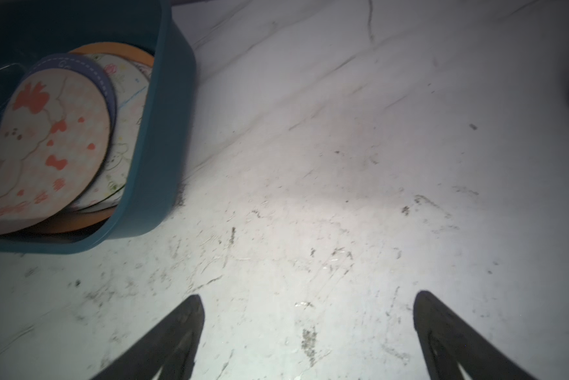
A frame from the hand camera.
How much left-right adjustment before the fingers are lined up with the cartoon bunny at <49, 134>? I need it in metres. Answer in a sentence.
In the left-right direction, the cartoon bunny at <49, 134> is displaced from the claw by 0.282 m left.
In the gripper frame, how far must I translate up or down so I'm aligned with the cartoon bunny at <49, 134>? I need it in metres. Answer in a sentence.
Measured in the wrist cam image, the cartoon bunny at <49, 134>'s vertical distance from the end effector's aim line is 0.024 m up.
